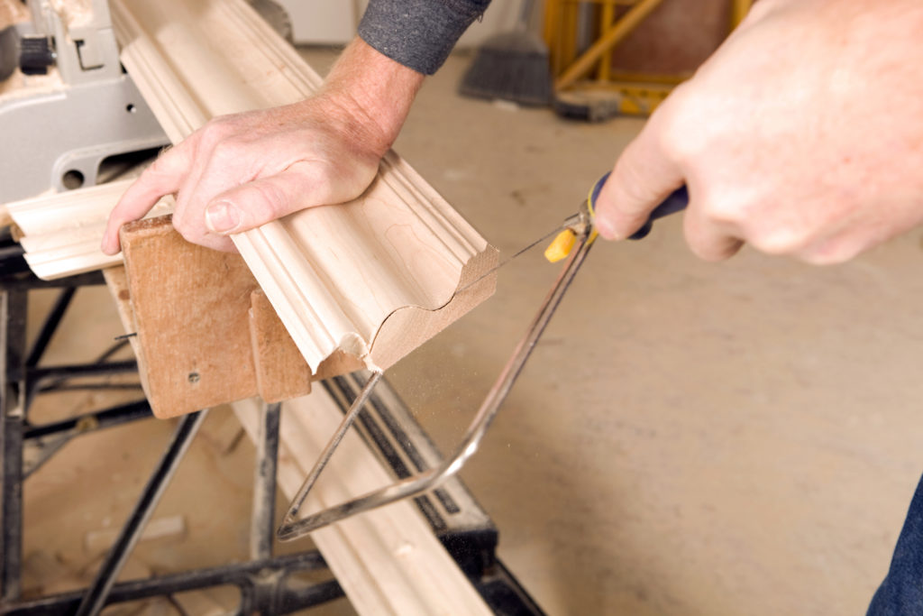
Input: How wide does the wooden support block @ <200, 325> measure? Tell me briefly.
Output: Something like 0.079 meters.
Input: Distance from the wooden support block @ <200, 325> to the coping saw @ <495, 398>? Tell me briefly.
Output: Approximately 0.179 meters.
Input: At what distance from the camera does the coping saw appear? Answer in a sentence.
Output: It's roughly 0.541 meters from the lens.
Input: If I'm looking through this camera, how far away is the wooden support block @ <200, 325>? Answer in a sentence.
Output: That's 0.631 meters.
